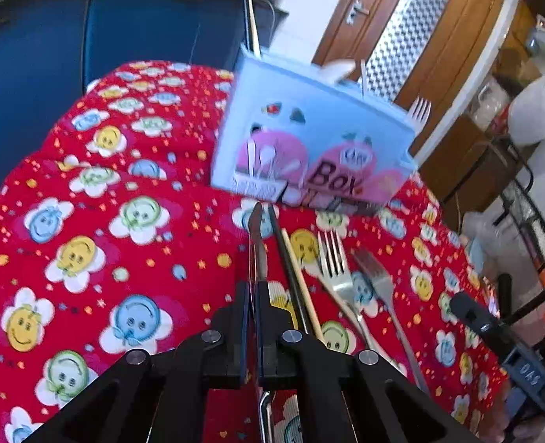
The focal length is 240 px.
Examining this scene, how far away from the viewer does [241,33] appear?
912 mm

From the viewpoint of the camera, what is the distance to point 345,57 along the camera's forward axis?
3.819 feet

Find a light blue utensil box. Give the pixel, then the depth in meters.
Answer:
[310,144], 0.167 meters

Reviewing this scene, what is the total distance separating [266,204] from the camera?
0.20 m

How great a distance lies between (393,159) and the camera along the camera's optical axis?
18.9 centimetres

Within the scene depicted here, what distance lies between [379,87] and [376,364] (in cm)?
156.1

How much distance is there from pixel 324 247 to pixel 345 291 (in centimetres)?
4.0

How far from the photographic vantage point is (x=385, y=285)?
0.590ft

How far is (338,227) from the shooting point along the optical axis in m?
0.21

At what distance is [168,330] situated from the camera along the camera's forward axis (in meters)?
0.11

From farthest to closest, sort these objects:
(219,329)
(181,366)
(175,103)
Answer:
(175,103) > (219,329) > (181,366)

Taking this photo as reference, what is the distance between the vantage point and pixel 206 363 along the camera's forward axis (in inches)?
2.58

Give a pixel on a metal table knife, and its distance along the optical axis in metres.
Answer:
[257,239], 0.152 metres

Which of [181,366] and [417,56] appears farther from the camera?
[417,56]

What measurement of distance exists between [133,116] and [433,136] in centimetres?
158.6

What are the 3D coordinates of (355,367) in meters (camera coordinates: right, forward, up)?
(0.028, 0.064, -0.046)

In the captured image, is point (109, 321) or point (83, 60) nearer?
point (109, 321)

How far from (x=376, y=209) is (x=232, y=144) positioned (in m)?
0.17

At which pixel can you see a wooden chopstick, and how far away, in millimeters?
[301, 282], 157 millimeters

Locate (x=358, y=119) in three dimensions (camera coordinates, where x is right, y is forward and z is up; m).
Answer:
(0.062, 0.154, 0.072)
